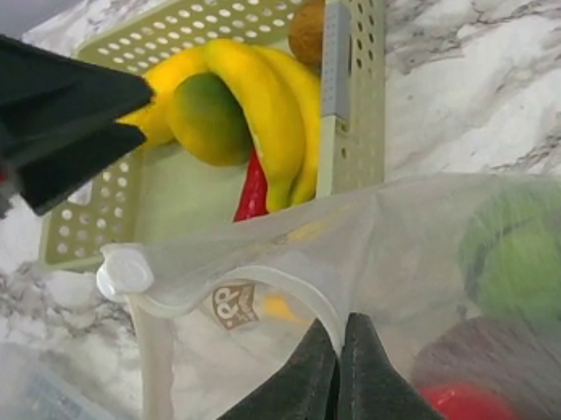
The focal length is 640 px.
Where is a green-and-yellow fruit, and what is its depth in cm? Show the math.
Pixel: (203, 113)
Opposite edges: (181, 82), (237, 165)
Apparent size = √((237 - 181)² + (165 - 82)²) = 100 px
Real size ≈ 7.6 cm
Depth = focal length × real size / apparent size = 640 × 7.6 / 100 = 48.6 cm
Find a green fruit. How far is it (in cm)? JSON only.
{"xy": [540, 250], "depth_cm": 34.4}
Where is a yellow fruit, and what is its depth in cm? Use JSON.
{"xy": [268, 105], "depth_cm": 43.7}
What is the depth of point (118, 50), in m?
0.561
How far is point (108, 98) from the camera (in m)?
0.325
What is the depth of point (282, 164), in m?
0.441
